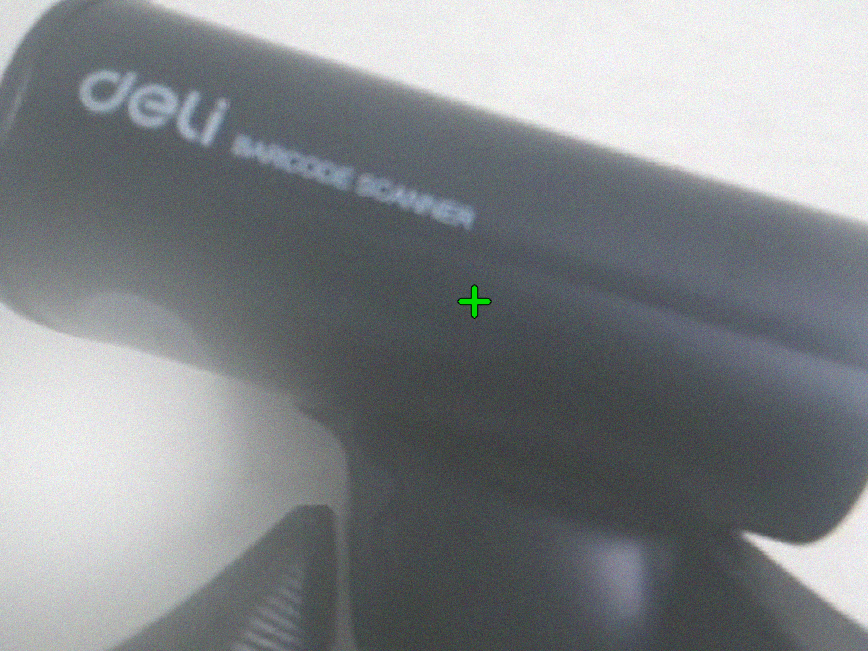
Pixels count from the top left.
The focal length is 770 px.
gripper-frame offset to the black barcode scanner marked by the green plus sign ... Left by 0.3 cm; up by 4.7 cm; back by 2.0 cm
